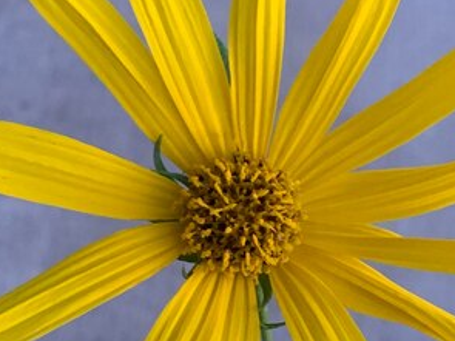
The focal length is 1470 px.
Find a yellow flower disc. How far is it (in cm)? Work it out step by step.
Position in the image: (241, 215)
Opposite edges: (188, 189), (295, 244)
Size in the image = √((295 − 188)² + (244 − 189)²) = 120 px
True size ≈ 1.9 cm
Depth = focal length × true size ÷ size in the image = 1470 × 1.9 ÷ 120 = 23.3 cm
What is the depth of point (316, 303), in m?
0.226
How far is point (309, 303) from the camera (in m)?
0.226
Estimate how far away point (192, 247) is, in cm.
22.6
